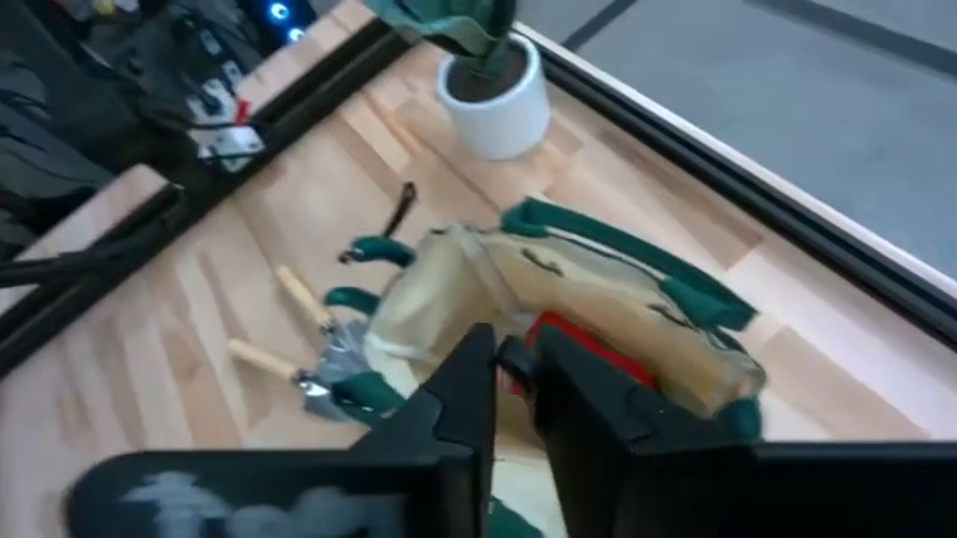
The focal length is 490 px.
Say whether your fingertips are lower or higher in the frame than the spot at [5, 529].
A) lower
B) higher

B

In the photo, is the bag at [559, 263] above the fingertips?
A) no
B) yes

B

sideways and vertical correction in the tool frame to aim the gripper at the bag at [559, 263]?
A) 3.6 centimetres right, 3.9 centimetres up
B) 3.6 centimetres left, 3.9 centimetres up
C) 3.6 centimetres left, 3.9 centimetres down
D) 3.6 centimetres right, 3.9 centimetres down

D

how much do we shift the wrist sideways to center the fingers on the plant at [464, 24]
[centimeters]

1.9 centimetres left

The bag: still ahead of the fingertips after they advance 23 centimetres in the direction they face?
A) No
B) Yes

A

